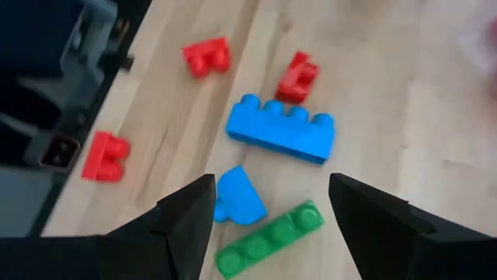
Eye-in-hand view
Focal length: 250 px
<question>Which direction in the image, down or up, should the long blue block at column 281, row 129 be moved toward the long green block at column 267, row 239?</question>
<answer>down</answer>
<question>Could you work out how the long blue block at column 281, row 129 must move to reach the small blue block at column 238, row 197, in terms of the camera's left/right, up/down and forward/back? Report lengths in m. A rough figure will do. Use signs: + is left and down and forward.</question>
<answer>(+0.05, +0.08, -0.02)</answer>
